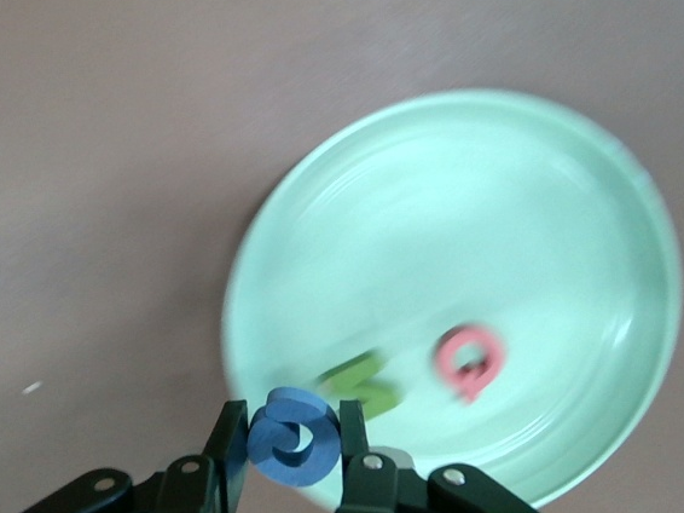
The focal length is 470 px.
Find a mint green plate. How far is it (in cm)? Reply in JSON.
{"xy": [538, 217], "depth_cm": 21.7}
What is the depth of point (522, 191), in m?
0.213
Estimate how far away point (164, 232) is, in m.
0.213
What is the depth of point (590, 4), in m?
0.203
